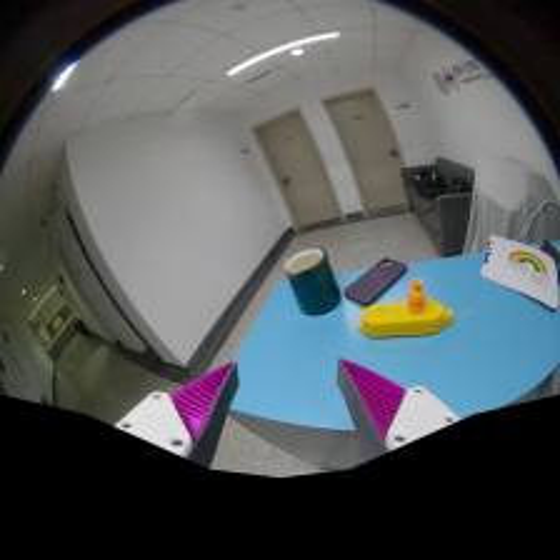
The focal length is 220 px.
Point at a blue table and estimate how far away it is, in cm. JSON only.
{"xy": [313, 363], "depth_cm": 36.6}
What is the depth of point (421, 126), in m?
2.06
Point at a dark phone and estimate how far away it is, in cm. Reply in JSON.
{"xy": [378, 281], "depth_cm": 45.8}
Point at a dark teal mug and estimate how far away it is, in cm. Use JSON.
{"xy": [311, 281], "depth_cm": 42.8}
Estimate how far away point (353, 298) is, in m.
0.45
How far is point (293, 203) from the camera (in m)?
3.64
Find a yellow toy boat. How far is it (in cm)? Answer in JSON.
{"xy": [406, 311], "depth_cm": 33.0}
